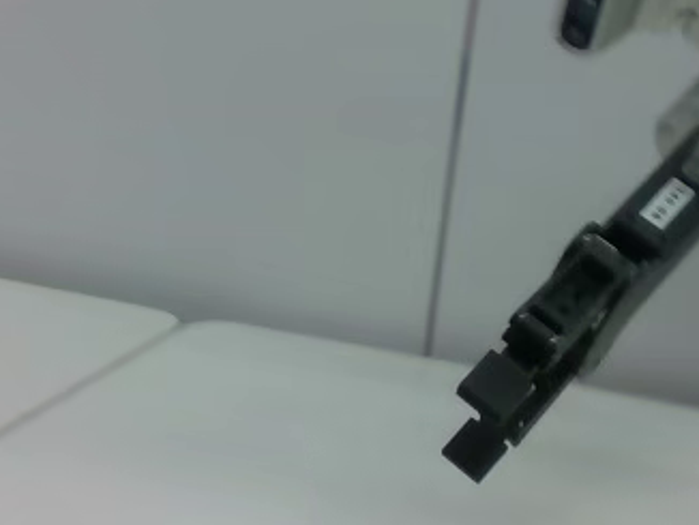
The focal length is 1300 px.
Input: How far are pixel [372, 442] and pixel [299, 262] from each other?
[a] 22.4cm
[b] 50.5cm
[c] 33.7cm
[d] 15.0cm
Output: [a]
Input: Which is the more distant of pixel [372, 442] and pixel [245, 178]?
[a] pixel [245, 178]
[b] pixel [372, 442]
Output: [a]
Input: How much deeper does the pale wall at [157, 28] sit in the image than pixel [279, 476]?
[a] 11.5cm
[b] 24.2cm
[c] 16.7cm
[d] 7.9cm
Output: [b]
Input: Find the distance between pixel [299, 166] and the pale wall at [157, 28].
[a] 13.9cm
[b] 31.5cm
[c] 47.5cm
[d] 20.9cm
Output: [a]
